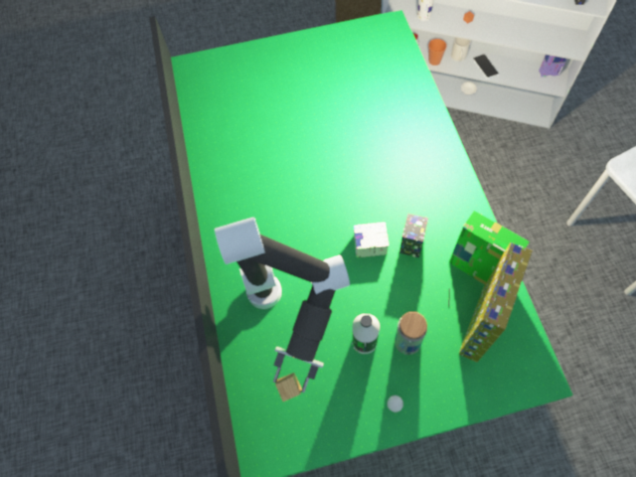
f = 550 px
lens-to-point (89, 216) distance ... 261 cm
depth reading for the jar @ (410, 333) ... 135 cm
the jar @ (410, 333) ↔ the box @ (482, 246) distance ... 29 cm
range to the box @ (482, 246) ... 141 cm
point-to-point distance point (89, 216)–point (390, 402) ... 181 cm
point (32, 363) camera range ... 231 cm
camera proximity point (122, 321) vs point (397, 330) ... point (397, 330)
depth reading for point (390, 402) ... 139 cm
